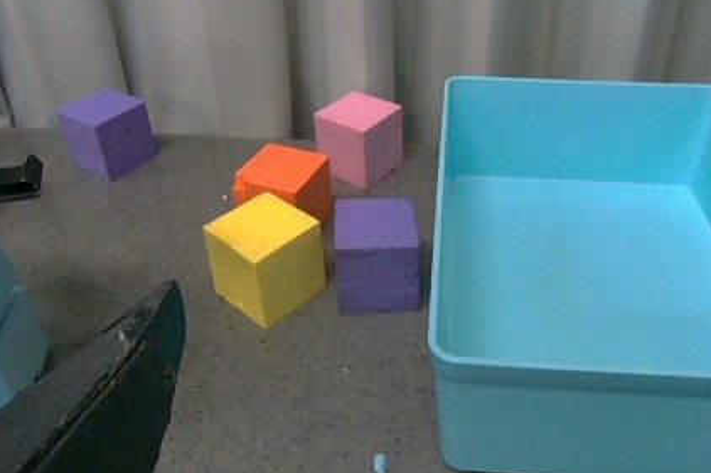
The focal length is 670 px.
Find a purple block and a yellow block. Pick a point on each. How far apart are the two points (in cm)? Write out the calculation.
Purple block: pixel (378, 243), depth: about 45.6 cm
Yellow block: pixel (265, 246), depth: about 45.2 cm
Difference across the image: about 7.6 cm
Depth difference = 45.6 - 45.2 = 0.4 cm
Total distance = sqrt(difference across the image^2 + depth difference^2) = sqrt(7.6^2 + 0.4^2) = 7.6 cm
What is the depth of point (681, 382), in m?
0.31
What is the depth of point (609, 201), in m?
0.61
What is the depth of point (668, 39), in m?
0.67
